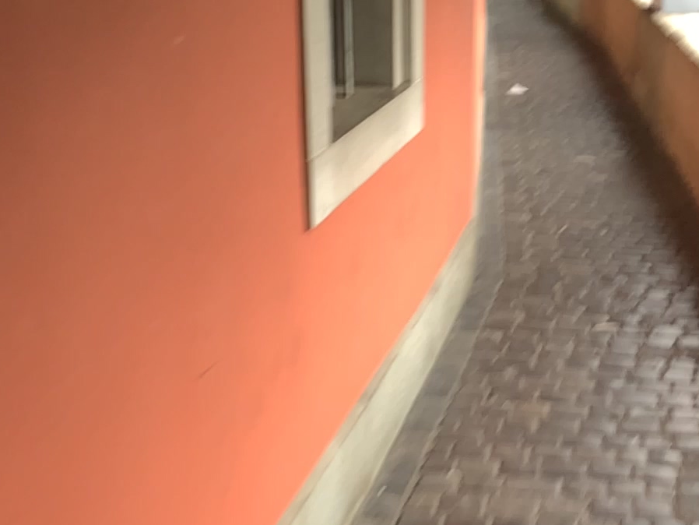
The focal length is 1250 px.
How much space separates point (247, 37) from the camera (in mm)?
2020

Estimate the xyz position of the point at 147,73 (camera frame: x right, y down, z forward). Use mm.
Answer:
(-255, -240, 1645)

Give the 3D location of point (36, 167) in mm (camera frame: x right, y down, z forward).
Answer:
(-331, -101, 1383)

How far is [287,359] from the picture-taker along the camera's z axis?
93.1 inches

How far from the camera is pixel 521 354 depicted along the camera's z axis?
151 inches

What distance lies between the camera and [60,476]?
4.86ft

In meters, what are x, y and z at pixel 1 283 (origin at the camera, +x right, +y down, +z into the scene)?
(-0.35, 0.02, 1.33)

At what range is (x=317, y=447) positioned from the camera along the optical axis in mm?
2595

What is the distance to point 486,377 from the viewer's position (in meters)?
3.66

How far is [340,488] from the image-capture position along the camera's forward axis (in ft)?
9.07

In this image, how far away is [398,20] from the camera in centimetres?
323

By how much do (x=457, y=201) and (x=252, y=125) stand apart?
2.30 m

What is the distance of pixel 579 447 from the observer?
318cm
